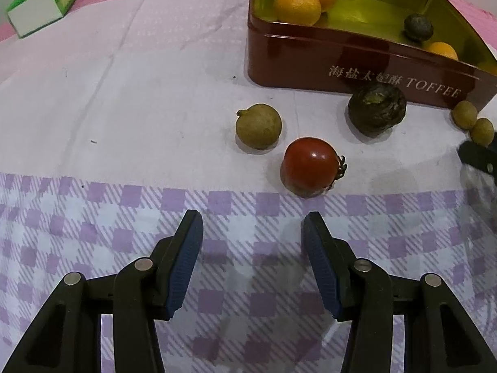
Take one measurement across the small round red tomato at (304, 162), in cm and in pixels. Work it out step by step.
Real span ≈ 3.0 cm
Edge pixels: (287, 148), (331, 186)
Span in the image = √((331 − 287)² + (186 − 148)²) = 58 px
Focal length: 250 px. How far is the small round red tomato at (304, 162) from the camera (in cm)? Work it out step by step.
Depth = focal length × real span ÷ span in the image = 250 × 3.0 ÷ 58 = 12.9 cm
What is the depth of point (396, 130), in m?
0.156
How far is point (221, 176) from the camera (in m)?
0.138
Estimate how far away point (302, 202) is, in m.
0.131
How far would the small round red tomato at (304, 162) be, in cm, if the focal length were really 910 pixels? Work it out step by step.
Depth = focal length × real span ÷ span in the image = 910 × 3.0 ÷ 58 = 47.1 cm
